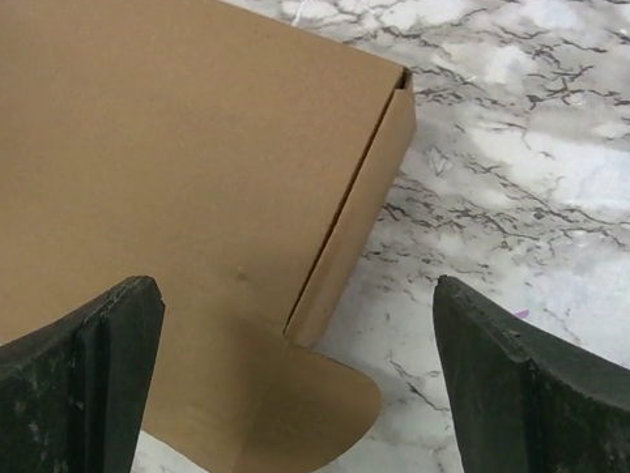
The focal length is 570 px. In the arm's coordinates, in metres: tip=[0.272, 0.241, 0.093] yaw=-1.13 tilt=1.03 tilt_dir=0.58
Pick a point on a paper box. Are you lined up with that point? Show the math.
Paper box: at (143, 133)
Where the gripper would land if it went straight down: (317, 289)
Offset right in the image ≈ -0.060 m
Offset up in the image ≈ 0.053 m
Image right, in the arm's axes = (cos(yaw), sin(yaw)) = (cos(-1.13), sin(-1.13)) = (0.427, -0.904)
Image up, in the arm's axes = (-sin(yaw), cos(yaw)) = (0.904, 0.427)
Move = offset right · image right + offset up · image up = -0.060 · (0.427, -0.904) + 0.053 · (0.904, 0.427) = (0.022, 0.077) m
New position = tip + move = (0.272, 0.241) + (0.022, 0.077) = (0.294, 0.318) m
Distance to move = √(0.022² + 0.077²) = 0.080 m
Lined up (within 0.02 m)? 0.080 ≥ 0.02, so no
